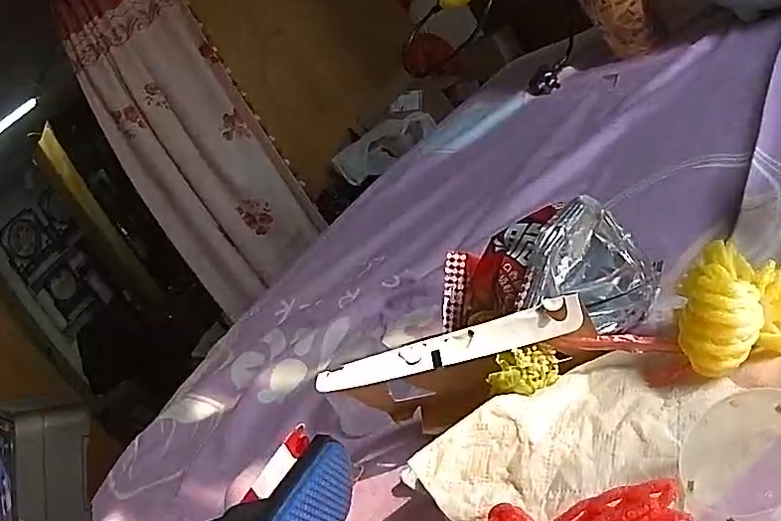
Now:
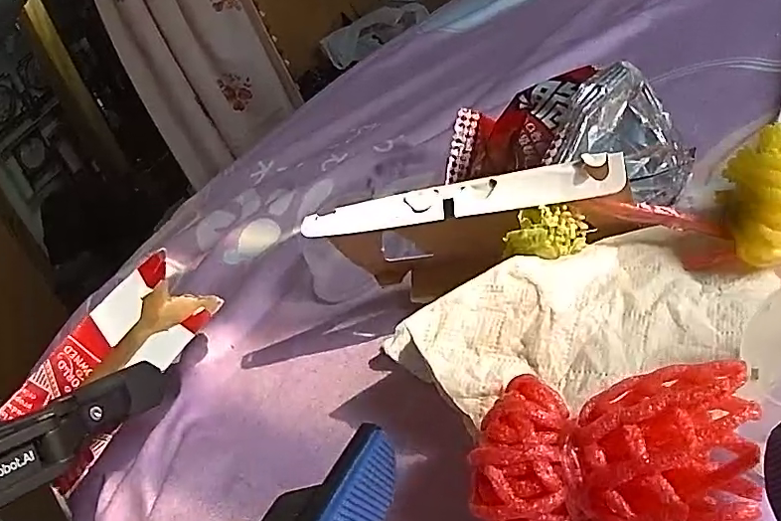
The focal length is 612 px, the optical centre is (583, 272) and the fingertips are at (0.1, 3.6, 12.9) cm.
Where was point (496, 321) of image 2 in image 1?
[484, 454]
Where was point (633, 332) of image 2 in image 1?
[602, 451]
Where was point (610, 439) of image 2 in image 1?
out of view
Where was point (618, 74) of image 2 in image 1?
[577, 209]
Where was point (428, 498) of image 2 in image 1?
out of view
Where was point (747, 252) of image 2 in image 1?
[699, 366]
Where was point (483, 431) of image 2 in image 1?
out of view
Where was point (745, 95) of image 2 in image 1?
[709, 197]
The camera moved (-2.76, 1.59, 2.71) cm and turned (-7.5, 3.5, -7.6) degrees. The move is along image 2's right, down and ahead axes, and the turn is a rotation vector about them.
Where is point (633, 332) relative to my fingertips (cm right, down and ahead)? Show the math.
Match in image 1: (602, 451)
Lens distortion: small
Corrected for the turn = (602, 451) rotated by (7.5, -3.5, 7.6) degrees = (547, 366)
Shift in x = 547 - 633 = -86 px
Pixels from centre = 547 - 583 = -36 px
Depth = (focal length × move right - pixels from centre × move ahead) / shift = (612 × (-2.76) - (-36) × 2.71) / (-86) = (-1689.12 - (-97.56)) / (-86) = -1591.56 / (-86) = 18.5 cm
Right of the camera = (x - centre x) × depth / focal length = (633 - 583) × 18.5 / 612 = 1.5 cm
Down from the camera = (y - centre y) × depth / focal length = (332 - 272) × 18.5 / 612 = 1.8 cm
Offset = (right, down, depth) - fingertips = (1.5, 1.8, 18.5) - (0.1, 3.6, 12.9) = (1.4, -1.8, 5.6) cm
Between the fingers? no
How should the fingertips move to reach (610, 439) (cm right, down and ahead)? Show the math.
Match in image 1: out of view, so can't triangulate
Depth by eye ≈ 12.7 cm
Right of the camera = (x - centre x) × depth / focal length = (610 - 583) × 12.7 / 612 = 0.6 cm
Down from the camera = (y - centre y) × depth / focal length = (439 - 272) × 12.7 / 612 = 3.5 cm
Offset = (right, down, depth) - fingertips = (0.6, 3.5, 12.7) - (0.1, 3.6, 12.9) = (0.5, -0.1, -0.2) cm
Between the fingers? yes
